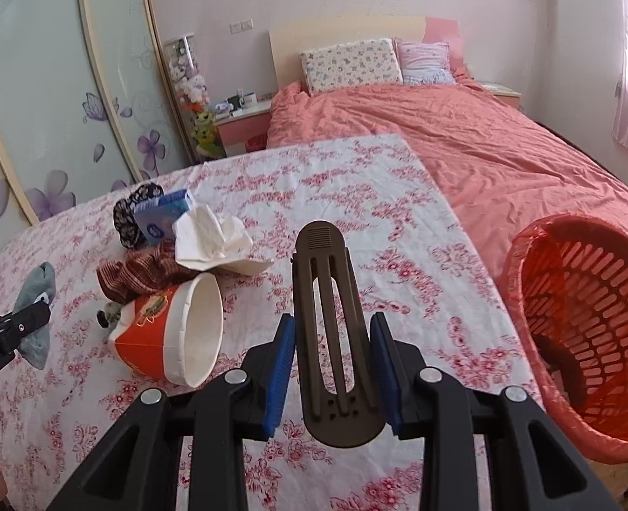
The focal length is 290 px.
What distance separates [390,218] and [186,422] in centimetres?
24.5

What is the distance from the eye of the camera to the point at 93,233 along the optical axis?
36.8cm

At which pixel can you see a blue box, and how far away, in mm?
(163, 215), 270 mm

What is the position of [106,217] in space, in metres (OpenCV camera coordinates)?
(-0.360, -0.062, 0.398)

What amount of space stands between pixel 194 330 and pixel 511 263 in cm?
26.7

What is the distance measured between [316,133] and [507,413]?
124.5 centimetres

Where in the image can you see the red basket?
[605,343]

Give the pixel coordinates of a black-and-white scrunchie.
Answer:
[127,217]

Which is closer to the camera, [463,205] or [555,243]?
[555,243]

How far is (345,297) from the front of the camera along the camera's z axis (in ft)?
0.403

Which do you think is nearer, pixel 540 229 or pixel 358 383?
pixel 358 383

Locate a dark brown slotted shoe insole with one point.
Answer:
(333, 334)

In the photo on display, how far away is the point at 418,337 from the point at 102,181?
5.345 ft

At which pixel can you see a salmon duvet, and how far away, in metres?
[474,150], 0.891 metres

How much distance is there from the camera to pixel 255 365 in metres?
0.089

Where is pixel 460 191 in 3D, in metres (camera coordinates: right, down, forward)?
(0.400, -0.177, 0.705)

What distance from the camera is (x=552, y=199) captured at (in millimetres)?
604

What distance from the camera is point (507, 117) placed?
1.147 meters

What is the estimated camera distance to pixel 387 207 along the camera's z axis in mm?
282

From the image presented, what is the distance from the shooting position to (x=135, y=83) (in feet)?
4.545

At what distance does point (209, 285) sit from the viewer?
0.201 metres

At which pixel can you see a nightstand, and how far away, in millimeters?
(241, 129), 1796 millimeters

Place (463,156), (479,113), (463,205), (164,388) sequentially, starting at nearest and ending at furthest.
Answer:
(164,388) → (463,205) → (463,156) → (479,113)
